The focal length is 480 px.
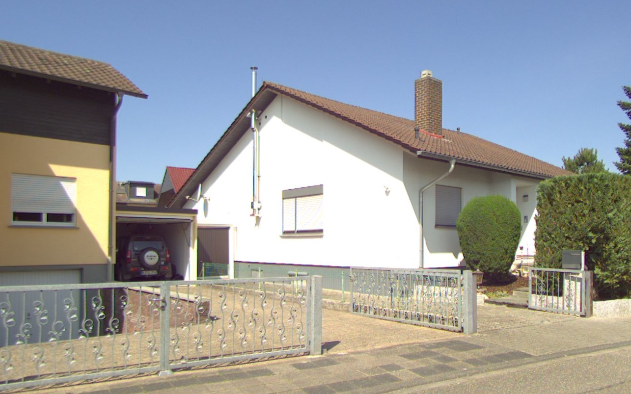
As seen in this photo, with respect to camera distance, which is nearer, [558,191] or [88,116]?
[558,191]

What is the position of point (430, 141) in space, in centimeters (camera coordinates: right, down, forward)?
(303, -139, 1272)

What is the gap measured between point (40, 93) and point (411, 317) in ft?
36.2

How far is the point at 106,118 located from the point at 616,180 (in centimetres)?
1301

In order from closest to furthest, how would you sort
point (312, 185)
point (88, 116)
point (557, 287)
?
1. point (557, 287)
2. point (88, 116)
3. point (312, 185)

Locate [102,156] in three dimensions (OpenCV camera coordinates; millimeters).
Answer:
(-5959, -1074, 13906)

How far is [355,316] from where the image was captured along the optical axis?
28.3 feet

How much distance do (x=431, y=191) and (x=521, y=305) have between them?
5.17 metres

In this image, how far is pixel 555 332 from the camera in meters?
7.46

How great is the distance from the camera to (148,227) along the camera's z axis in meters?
17.4

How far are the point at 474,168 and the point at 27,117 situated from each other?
13.1 metres

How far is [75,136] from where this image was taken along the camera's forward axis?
533 inches

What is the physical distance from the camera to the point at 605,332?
7.62 meters

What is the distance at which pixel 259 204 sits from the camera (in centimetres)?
1939

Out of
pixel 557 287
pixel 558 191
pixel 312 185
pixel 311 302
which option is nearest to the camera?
pixel 311 302

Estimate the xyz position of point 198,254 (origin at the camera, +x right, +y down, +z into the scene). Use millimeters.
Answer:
(-4776, 2278, 19765)

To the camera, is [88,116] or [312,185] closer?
[88,116]

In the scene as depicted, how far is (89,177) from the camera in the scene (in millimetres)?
13684

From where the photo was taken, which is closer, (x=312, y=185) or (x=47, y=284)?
(x=47, y=284)

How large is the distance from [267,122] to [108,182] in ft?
23.0

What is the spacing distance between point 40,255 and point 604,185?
1375 cm

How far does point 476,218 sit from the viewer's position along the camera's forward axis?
13073 millimetres

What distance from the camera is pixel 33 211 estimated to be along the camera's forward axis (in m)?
12.8
